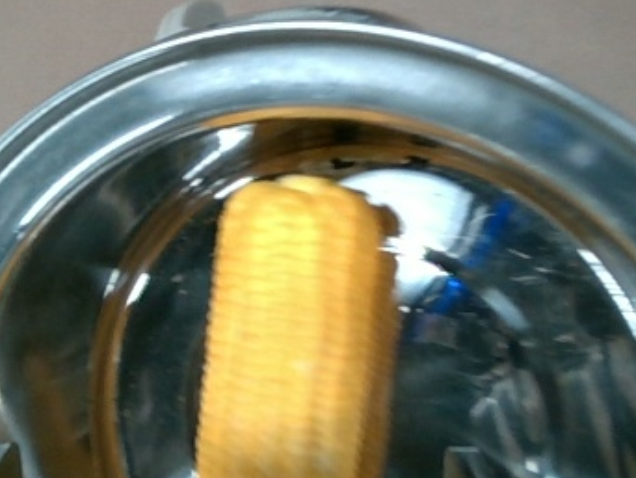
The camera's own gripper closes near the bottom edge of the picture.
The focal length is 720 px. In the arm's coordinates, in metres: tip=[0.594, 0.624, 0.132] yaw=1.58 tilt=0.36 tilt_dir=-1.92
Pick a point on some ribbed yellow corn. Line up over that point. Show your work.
Ribbed yellow corn: at (294, 387)
Going straight down, the gripper lands at: (280, 430)
Gap right in the picture ≈ 0.004 m
Gap up in the picture ≈ 0.011 m
Picture right, in the arm's axes = (cos(yaw), sin(yaw)) = (cos(1.58), sin(1.58)) = (-0.009, 1.000)
Picture up, in the arm's axes = (-sin(yaw), cos(yaw)) = (-1.000, -0.009)
Move = gap right * picture right + gap up * picture up = 0.004 * (-0.009, 1.000) + 0.011 * (-1.000, -0.009) = (-0.011, 0.004) m
Goal = tip + move = (0.594, 0.624) + (-0.011, 0.004) = (0.583, 0.628) m
Length of the move = sqrt((-0.011)^2 + 0.004^2) = 0.012 m
Lined up already (within 0.02 m)? 0.012 < 0.02, so yes
